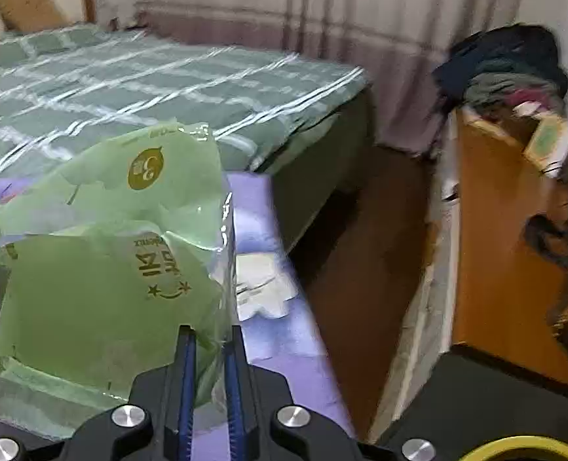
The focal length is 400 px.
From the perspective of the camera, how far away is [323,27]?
2603 millimetres

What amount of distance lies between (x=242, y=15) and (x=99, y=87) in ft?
6.17

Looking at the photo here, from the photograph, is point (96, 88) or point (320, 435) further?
point (96, 88)

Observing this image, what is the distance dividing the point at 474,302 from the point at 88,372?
1.987 ft

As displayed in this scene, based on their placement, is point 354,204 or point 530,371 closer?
point 530,371

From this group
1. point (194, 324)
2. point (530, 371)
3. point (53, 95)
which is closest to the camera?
point (194, 324)

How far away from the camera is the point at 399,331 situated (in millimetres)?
1379

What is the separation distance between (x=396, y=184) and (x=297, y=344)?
7.401 feet

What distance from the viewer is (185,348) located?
101 mm

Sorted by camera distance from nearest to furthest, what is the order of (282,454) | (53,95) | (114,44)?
(282,454), (53,95), (114,44)

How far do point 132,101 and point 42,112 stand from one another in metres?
0.28

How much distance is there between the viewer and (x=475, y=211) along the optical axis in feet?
2.86

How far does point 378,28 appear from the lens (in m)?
2.47

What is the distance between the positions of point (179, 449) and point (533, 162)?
163.1cm

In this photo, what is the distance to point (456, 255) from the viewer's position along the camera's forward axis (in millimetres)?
752

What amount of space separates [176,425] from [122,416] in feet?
0.04

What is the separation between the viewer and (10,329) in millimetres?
137

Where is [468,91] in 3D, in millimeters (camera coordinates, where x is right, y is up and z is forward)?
(969, 695, 1818)

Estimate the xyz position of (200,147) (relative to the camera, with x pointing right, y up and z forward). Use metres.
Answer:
(-0.028, 0.029, 0.133)

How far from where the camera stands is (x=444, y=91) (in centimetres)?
194.9

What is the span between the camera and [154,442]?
0.07 meters

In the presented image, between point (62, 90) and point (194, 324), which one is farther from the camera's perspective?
point (62, 90)

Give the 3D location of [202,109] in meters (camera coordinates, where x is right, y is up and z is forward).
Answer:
(-0.226, 0.350, 1.103)
